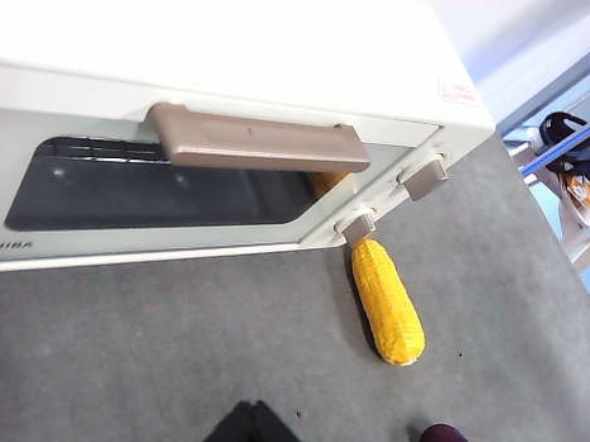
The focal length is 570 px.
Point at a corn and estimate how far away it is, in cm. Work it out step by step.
Position in the image: (395, 322)
Edge pixels: (365, 308), (406, 294)
Span in pixels = √((406 − 365)² + (308 − 294)²) = 43 px
Real span ≈ 4.0 cm
Distance from the camera = focal length × real span / span in pixels = 570 × 4.0 / 43 = 53.0 cm
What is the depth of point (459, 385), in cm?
59.7
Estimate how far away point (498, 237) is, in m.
0.772
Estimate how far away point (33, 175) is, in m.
0.280
